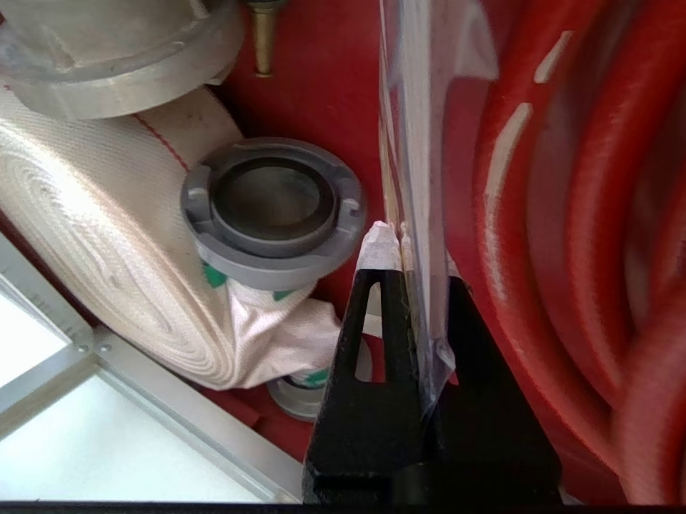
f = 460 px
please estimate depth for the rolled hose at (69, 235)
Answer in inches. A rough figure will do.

14 in

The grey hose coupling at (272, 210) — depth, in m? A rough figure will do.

0.29 m

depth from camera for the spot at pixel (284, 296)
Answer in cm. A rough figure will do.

30 cm

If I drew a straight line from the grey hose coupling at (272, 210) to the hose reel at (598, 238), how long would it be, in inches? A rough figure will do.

7 in

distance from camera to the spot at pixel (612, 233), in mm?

155 mm

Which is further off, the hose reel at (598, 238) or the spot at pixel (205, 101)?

the spot at pixel (205, 101)

